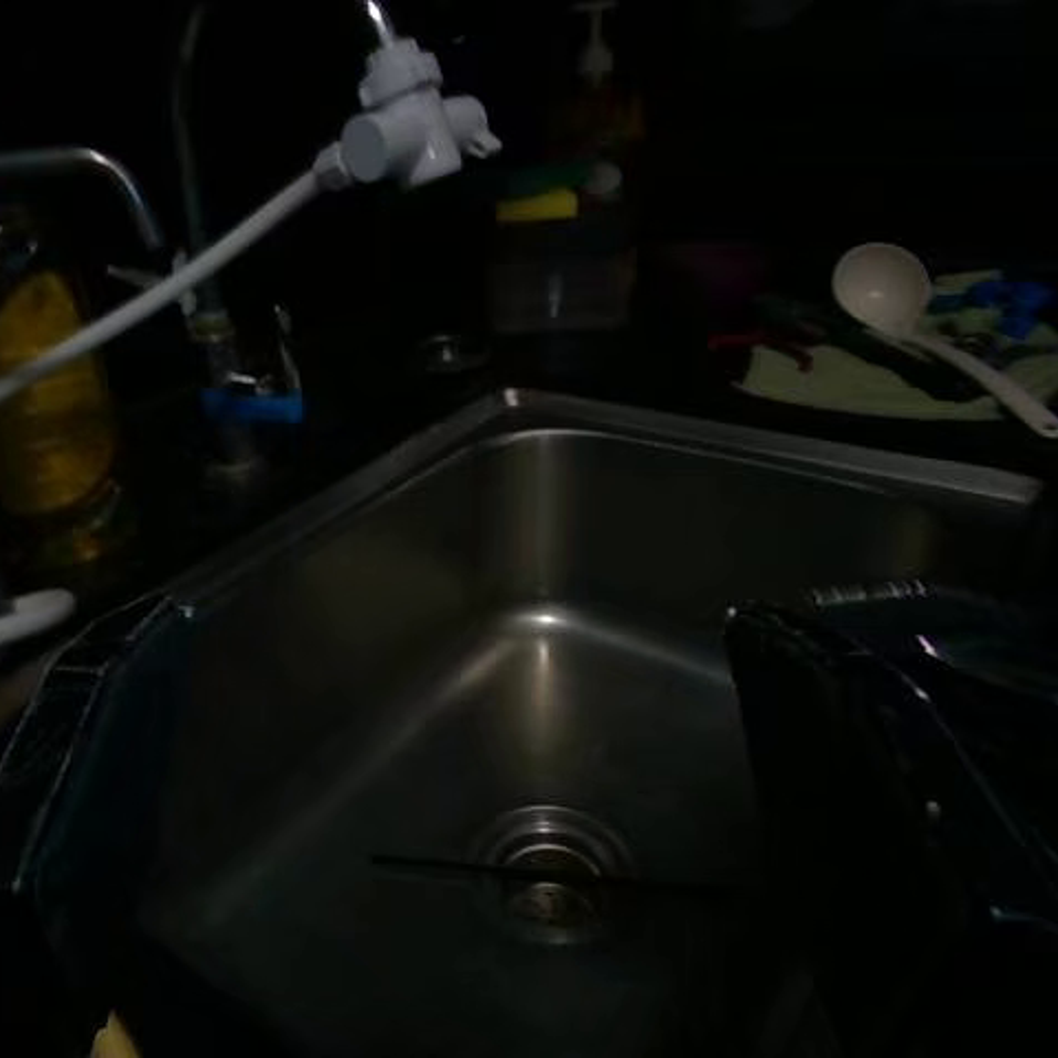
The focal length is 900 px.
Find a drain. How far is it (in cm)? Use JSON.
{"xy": [554, 854], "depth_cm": 60.6}
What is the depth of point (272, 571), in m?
0.570
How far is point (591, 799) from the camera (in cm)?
63.9
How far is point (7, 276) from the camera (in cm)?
47.5
